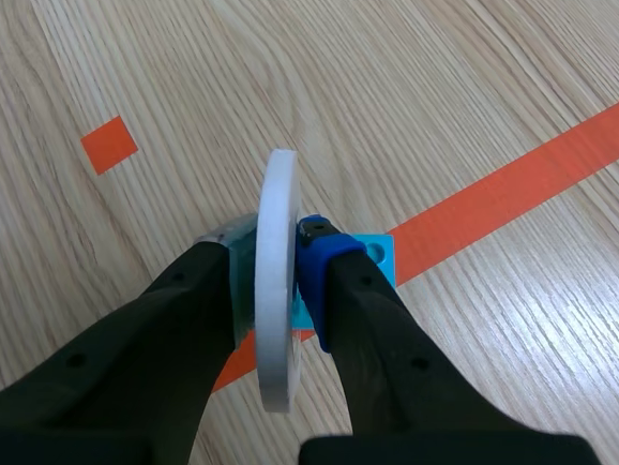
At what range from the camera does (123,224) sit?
179 mm

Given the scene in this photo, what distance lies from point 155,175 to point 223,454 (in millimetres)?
115

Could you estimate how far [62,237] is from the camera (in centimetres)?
18.0

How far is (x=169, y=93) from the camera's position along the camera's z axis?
0.633 feet

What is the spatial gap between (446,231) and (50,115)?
0.186 meters

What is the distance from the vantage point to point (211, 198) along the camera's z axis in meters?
0.179

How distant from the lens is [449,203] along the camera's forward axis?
0.556 ft

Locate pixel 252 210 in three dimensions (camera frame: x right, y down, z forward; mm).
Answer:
(-24, -9, 176)

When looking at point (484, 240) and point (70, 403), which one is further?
point (484, 240)

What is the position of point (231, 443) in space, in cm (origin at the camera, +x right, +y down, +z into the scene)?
(-2.8, 7.7, 15.5)

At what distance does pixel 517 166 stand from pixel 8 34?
251 mm

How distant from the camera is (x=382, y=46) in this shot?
190 mm

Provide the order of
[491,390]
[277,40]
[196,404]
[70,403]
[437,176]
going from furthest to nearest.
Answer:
1. [277,40]
2. [437,176]
3. [491,390]
4. [196,404]
5. [70,403]

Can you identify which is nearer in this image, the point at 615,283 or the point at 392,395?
the point at 392,395

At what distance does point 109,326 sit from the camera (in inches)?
2.79

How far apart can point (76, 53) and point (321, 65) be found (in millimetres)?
120

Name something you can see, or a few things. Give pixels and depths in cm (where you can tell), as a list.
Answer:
- white disc [278, 288]: 9.0 cm
- light blue block [374, 254]

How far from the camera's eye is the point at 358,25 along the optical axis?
0.636 ft
